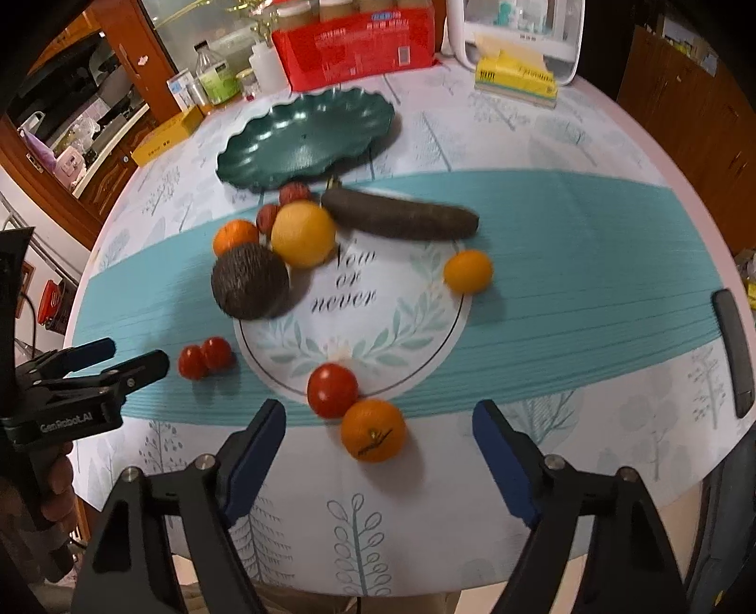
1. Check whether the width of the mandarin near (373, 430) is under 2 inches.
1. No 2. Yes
2.
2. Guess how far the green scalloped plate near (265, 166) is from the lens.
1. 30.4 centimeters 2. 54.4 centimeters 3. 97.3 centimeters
1.
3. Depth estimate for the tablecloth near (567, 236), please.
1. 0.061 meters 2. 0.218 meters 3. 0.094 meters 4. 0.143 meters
2.
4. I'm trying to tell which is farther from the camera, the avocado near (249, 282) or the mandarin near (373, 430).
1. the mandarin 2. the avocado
2.
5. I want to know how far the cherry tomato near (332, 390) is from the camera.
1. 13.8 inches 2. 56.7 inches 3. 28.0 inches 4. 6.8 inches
4.
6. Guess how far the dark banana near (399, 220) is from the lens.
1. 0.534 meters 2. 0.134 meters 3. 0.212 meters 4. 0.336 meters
3.
